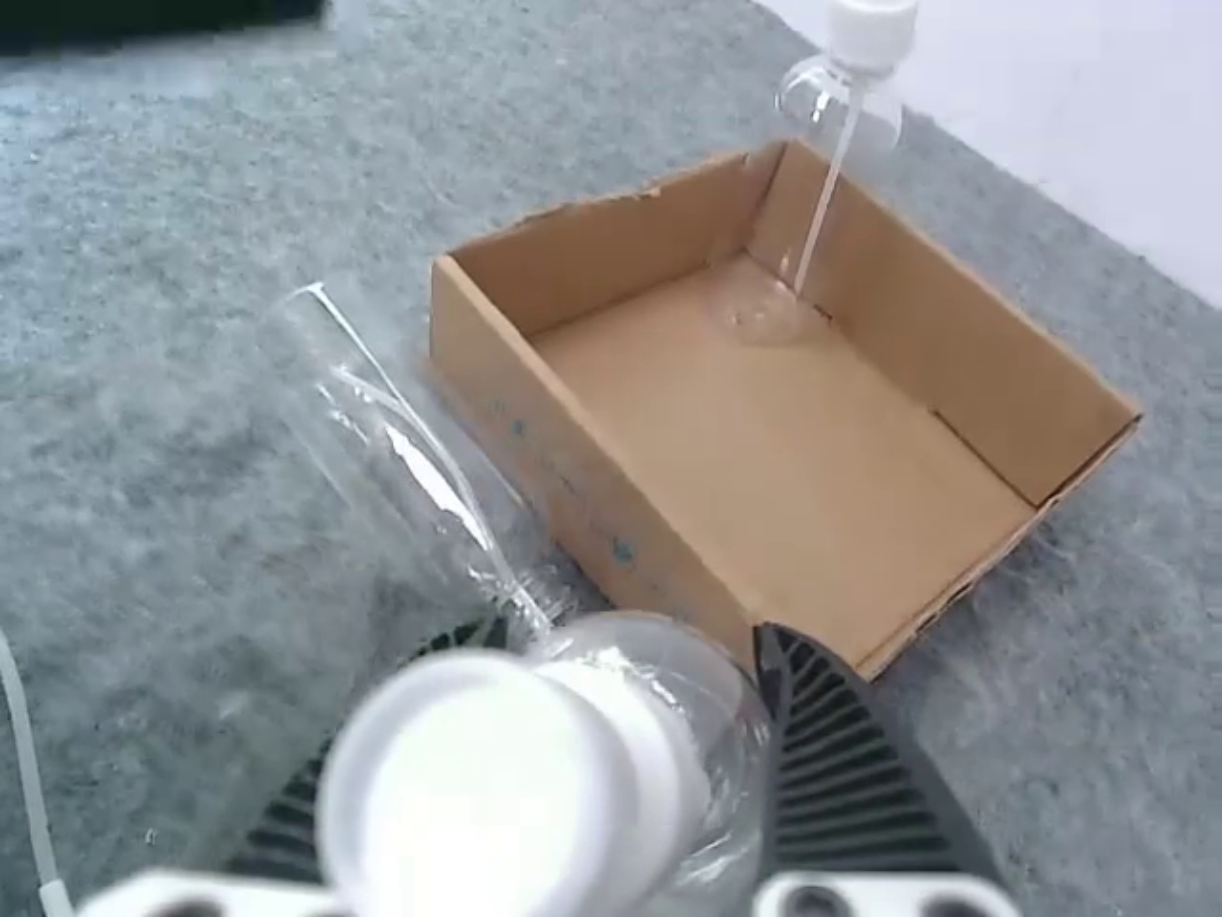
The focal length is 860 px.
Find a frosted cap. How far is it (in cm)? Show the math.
Pixel: (871, 33)
Opposite edges: (829, 36), (913, 36)
Size in the image = 913 - 829 = 84 px
Real size ~ 2.7 cm
Depth = focal length * real size / size in the image = 860 * 2.7 / 84 = 27.6 cm
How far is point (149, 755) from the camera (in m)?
0.195
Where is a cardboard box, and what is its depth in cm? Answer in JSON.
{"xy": [829, 482], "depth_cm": 30.0}
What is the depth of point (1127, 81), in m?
0.421
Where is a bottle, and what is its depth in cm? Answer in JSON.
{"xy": [583, 774], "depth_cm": 7.1}
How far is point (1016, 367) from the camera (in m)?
0.296
